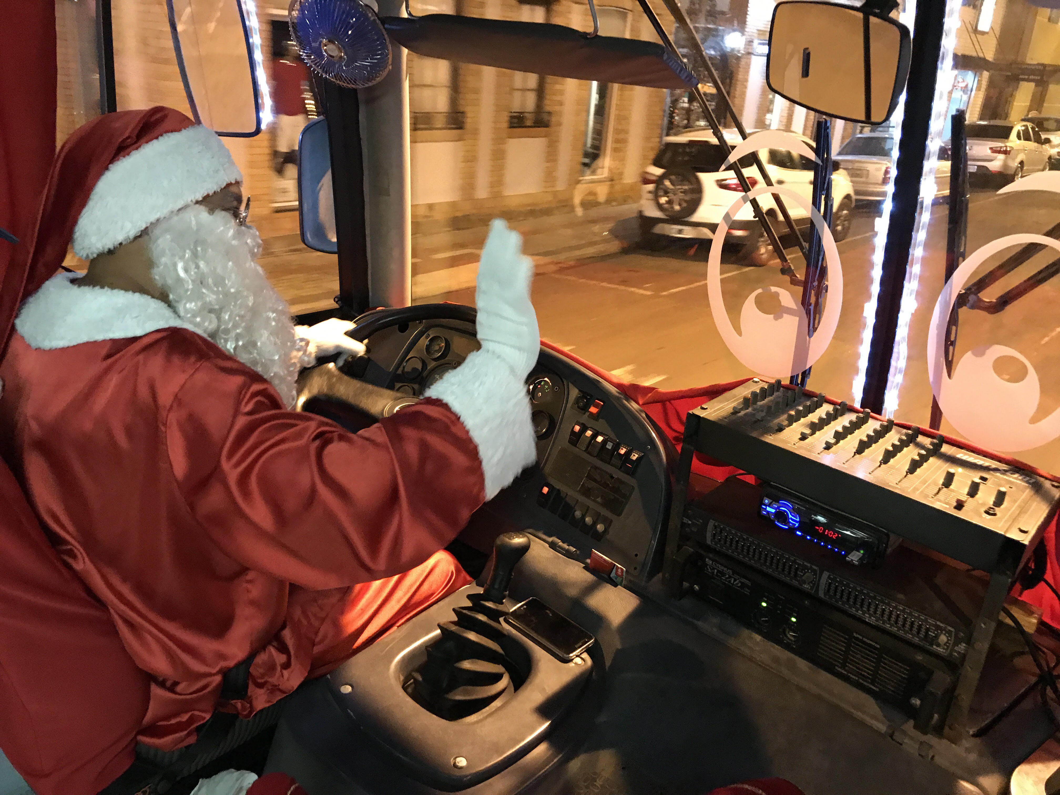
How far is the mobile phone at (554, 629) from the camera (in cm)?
162.1
